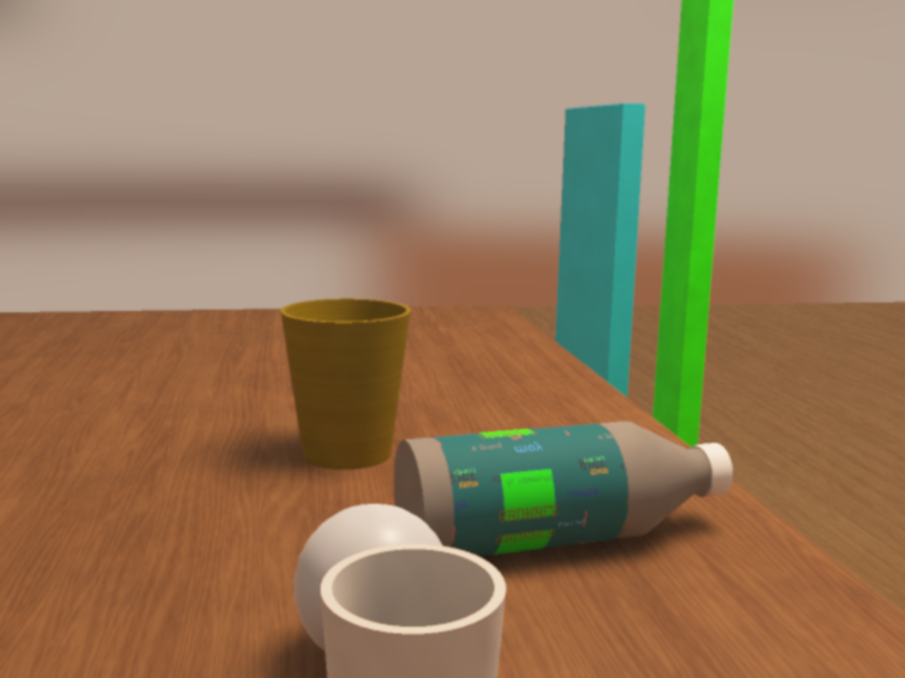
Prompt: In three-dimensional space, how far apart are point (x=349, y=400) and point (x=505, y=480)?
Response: 17 centimeters.

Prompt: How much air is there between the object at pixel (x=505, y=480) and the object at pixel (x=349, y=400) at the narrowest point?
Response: 10 centimeters.

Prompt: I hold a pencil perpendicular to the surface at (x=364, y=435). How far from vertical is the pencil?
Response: 83 degrees.

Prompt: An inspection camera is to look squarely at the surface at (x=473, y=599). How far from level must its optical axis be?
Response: 3 degrees.

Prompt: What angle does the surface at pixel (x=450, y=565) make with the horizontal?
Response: 87 degrees.

